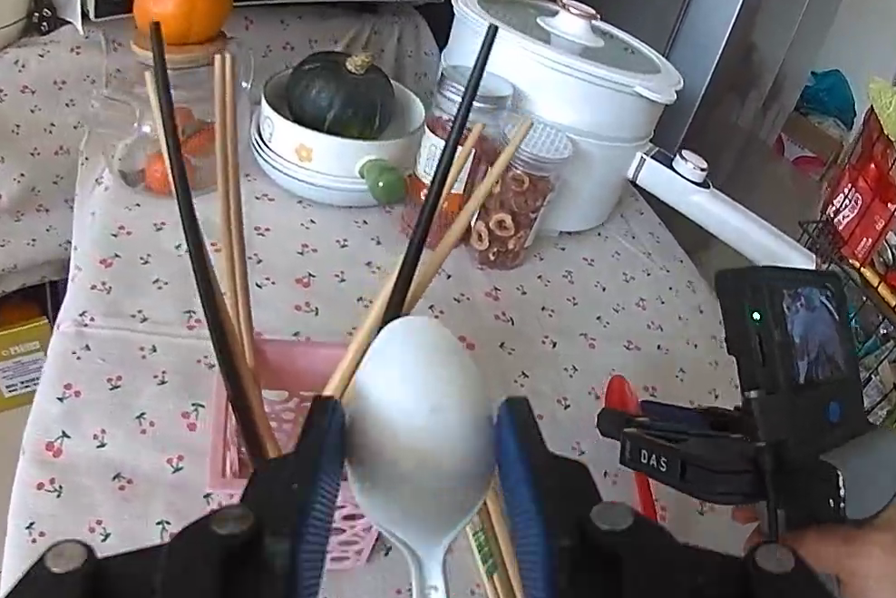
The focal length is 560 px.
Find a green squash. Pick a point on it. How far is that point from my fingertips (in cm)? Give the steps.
Where the fingertips would meet: pixel (417, 419), depth ≈ 13.1 cm
Green squash: pixel (339, 93), depth ≈ 44.4 cm
Forward = object depth - fingertip depth = 44.4 - 13.1 = 31.3 cm
Right of the fingertips ≈ -6.5 cm
Down from the fingertips ≈ -18.4 cm
Total distance = sqrt(forward^2 + right^2 + down^2) = sqrt(31.3^2 + (-6.5)^2 + (-18.4)^2) = 36.9 cm
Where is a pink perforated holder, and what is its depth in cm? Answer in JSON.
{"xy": [294, 372], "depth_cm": 24.5}
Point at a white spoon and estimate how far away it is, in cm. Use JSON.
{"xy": [420, 421], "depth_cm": 11.3}
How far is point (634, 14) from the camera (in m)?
0.653
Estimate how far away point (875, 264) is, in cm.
43.5
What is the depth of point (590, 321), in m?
0.452
